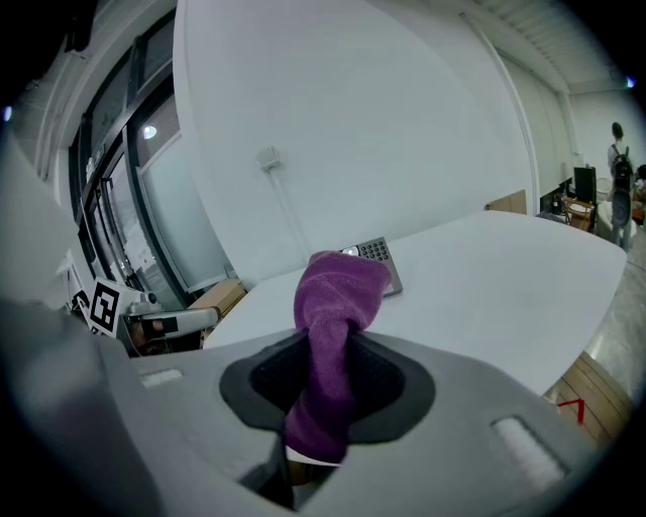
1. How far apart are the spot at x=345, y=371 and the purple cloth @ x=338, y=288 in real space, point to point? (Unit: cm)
about 6.1 cm
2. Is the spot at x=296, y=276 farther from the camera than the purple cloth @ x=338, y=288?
yes
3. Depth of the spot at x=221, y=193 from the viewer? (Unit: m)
about 0.591 m
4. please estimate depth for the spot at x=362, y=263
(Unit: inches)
about 4.4 in
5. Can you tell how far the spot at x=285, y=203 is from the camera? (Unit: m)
about 0.633 m
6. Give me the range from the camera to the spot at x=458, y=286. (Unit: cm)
about 24.4 cm
